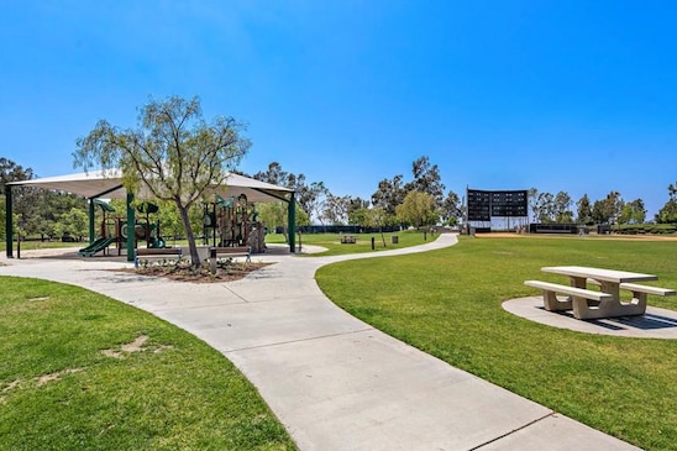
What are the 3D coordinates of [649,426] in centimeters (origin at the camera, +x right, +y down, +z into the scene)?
(242, 157, 293)

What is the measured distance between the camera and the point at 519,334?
550cm

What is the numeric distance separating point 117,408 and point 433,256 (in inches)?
654

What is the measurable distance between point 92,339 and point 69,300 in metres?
3.15

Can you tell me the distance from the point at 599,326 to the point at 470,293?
9.64ft

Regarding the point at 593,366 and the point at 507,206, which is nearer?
the point at 593,366

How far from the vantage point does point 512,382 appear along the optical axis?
377 centimetres

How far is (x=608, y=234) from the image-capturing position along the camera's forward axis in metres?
55.5

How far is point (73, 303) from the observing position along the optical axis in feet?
24.1

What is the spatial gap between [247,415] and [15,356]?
324 centimetres

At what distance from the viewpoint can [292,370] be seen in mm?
4131

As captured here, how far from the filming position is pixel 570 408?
3.21 meters

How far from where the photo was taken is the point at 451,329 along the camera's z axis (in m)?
5.75

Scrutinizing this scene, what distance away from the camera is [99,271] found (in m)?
12.7

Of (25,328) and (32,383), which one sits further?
(25,328)

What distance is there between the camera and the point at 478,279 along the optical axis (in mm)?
10798

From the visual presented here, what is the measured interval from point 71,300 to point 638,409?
881 cm

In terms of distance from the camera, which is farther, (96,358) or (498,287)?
(498,287)

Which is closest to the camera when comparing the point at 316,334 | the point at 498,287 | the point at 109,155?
the point at 316,334

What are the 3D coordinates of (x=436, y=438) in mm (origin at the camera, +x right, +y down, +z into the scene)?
(717, 1546, 2791)

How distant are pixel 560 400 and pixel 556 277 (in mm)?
9798

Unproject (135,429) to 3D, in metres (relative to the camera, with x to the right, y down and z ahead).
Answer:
(-1.52, 1.53, 2.96)

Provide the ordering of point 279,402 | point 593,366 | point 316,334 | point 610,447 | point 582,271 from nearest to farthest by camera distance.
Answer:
1. point 610,447
2. point 279,402
3. point 593,366
4. point 316,334
5. point 582,271
